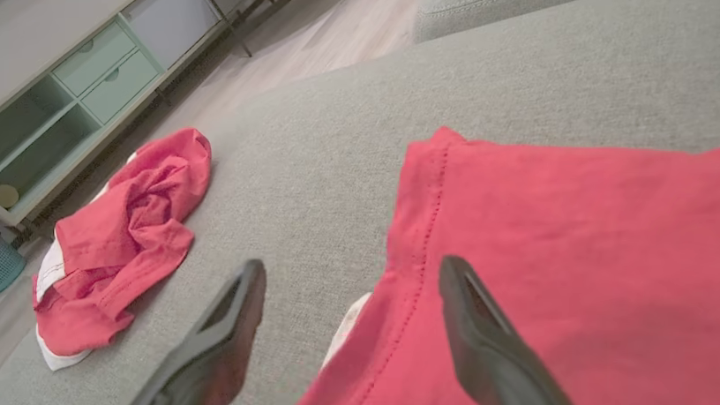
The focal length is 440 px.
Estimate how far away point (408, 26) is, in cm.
144.3
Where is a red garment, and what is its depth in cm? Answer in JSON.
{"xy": [123, 238], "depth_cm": 32.9}
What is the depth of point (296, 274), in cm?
23.5
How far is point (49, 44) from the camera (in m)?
2.011
